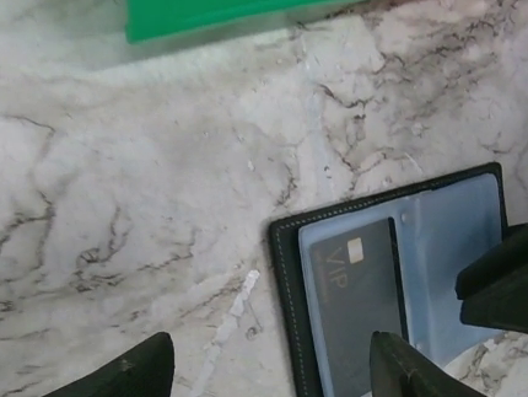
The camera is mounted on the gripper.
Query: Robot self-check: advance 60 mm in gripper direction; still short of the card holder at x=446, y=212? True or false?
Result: True.
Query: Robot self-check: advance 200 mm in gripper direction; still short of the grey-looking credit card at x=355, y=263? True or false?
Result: False.
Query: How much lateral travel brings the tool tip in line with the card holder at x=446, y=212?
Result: That's 0.088 m to the right.
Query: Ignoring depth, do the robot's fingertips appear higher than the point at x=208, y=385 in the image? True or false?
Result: True.
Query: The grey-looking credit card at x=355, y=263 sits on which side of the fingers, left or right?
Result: Going by the photo, right.
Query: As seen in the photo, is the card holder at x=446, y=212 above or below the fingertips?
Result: The card holder at x=446, y=212 appears above the fingertips in the photo.
